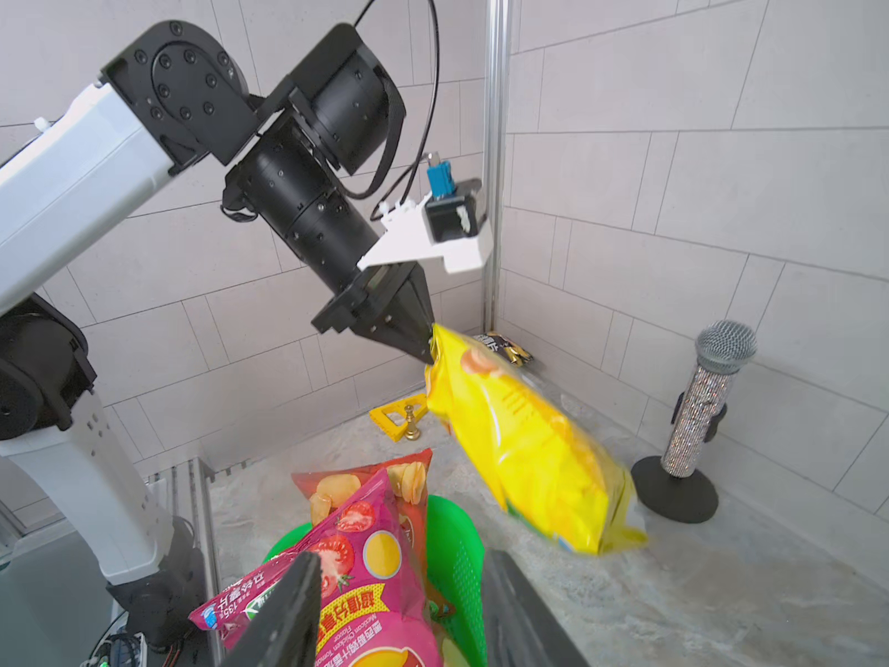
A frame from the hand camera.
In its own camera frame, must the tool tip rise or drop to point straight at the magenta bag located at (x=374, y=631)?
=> down
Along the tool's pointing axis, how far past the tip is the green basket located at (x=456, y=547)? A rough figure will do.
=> about 266 millimetres
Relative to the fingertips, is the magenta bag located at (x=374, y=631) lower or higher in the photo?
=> lower
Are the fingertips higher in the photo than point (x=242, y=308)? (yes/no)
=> no
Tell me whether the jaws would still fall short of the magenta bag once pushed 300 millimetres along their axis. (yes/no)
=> no
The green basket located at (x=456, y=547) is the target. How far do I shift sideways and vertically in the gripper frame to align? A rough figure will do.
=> right by 69 millimetres and down by 336 millimetres
